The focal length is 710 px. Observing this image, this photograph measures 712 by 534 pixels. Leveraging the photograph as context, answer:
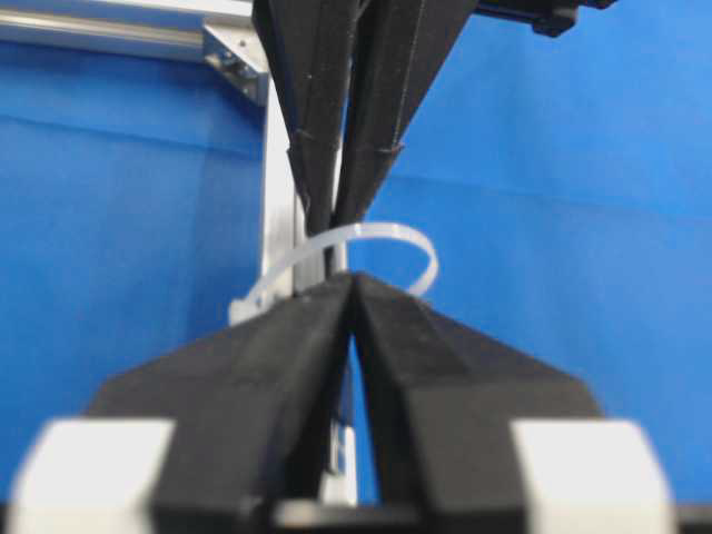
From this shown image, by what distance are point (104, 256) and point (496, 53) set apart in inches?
9.30

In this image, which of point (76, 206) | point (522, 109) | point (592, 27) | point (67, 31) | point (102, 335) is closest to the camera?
point (102, 335)

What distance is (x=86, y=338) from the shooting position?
237 mm

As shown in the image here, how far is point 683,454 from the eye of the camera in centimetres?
25.4

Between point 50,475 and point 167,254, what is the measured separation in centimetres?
20.5

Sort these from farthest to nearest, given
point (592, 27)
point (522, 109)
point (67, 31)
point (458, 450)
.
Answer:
point (592, 27), point (522, 109), point (67, 31), point (458, 450)

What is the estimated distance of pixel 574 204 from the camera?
32.2cm

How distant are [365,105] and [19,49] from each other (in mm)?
203

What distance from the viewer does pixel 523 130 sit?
0.345 m

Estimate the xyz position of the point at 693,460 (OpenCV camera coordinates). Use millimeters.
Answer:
(126, 71, 253)

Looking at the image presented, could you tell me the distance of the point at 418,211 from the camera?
0.300 metres

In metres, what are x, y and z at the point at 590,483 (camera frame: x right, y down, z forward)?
(0.022, 0.019, 0.062)

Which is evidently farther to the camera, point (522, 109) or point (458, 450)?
point (522, 109)

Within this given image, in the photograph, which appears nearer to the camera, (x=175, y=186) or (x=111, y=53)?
(x=175, y=186)

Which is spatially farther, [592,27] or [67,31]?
[592,27]

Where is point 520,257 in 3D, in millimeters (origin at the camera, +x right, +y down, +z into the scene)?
(74, -2, 296)

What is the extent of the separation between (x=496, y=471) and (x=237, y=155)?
252 millimetres

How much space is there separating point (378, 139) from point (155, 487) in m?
0.140

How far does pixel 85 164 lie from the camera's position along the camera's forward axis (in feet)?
0.921

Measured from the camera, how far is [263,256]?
0.247 metres

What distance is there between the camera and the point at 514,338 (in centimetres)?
27.1

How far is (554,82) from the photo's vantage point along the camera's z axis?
0.374 m

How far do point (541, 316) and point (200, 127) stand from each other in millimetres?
162
